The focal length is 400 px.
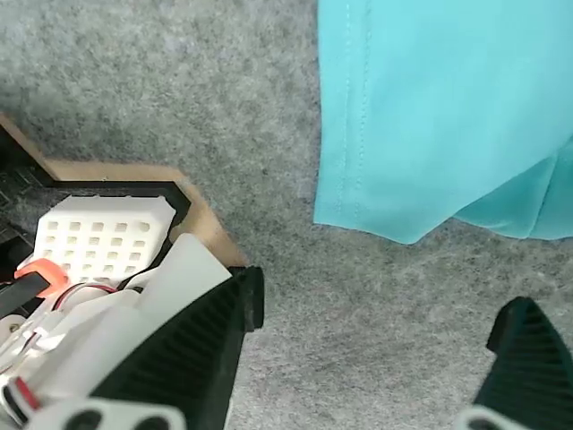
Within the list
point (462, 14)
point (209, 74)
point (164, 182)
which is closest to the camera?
point (462, 14)

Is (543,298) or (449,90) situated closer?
(449,90)

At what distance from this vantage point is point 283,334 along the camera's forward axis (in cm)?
21.6

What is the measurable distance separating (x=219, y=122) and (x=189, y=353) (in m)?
0.096

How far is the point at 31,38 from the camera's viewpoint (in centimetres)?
15.3

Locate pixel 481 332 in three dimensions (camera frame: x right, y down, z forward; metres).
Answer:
(0.091, 0.057, 0.196)

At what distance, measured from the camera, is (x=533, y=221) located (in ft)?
0.530

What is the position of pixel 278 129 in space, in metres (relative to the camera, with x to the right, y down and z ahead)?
(-0.005, -0.034, 0.158)

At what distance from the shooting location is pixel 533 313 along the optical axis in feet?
0.345

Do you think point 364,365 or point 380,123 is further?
point 364,365

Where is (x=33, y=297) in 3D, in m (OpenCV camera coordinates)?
(-0.121, 0.039, 0.189)

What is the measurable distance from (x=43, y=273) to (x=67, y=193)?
39 millimetres

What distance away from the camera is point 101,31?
148mm

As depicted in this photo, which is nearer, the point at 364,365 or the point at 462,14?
the point at 462,14

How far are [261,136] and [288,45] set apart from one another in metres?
0.036

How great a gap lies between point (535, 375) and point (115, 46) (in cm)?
16.5

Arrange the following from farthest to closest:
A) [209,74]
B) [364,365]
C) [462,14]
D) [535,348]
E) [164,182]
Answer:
[364,365] > [164,182] > [209,74] > [462,14] > [535,348]

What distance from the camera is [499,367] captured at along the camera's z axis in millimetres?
88

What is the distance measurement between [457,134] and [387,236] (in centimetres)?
5.1

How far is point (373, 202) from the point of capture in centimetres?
16.9

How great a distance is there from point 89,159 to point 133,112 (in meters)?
0.034

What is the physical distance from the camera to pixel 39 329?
158 mm

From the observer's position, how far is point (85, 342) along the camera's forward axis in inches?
5.03
